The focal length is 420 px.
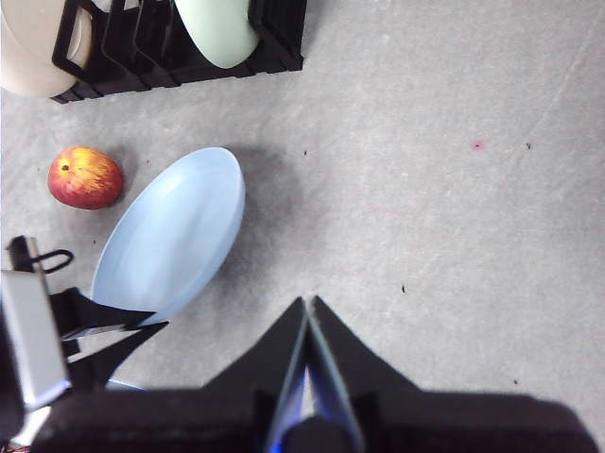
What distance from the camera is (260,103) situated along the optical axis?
1.513 feet

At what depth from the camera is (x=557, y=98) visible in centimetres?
33.2

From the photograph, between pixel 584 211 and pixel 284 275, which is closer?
pixel 584 211

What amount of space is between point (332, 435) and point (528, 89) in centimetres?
35.1

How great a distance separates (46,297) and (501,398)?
29.2cm

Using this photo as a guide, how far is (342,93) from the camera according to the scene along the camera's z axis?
0.418 m

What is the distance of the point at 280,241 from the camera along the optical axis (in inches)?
16.42

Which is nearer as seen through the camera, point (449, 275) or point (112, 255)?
point (449, 275)

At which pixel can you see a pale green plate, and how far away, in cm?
(218,27), 35.0 cm

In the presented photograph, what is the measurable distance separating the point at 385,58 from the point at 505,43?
103 mm

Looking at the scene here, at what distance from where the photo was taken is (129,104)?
555mm

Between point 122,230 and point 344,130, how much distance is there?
24.7 cm

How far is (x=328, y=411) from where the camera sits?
0.305 feet

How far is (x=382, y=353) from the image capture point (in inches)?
13.90

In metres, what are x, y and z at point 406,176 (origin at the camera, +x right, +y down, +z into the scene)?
(0.084, -0.042, 0.374)

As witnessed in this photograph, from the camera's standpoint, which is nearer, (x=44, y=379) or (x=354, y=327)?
(x=44, y=379)

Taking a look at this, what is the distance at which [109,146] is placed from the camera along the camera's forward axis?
556 millimetres

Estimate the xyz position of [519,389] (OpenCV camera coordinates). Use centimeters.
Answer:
(14.9, 11.8, 30.6)
